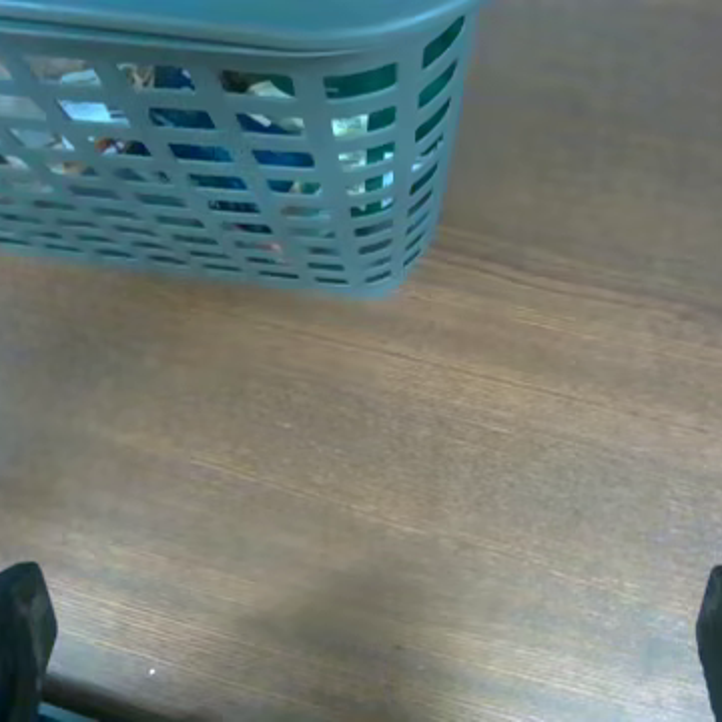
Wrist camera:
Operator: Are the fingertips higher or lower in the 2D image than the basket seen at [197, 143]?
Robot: Lower.
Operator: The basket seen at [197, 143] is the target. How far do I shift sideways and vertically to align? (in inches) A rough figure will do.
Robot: Left: 3 inches, then up: 2 inches.
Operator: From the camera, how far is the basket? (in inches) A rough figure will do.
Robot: Roughly 10 inches.
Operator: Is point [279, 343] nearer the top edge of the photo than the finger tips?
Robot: Yes.
